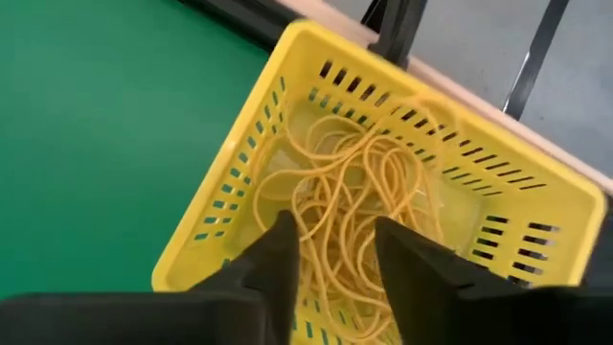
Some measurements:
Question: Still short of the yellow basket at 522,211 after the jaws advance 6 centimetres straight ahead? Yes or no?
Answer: No.

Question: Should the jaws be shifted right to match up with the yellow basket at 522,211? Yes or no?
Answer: Yes.

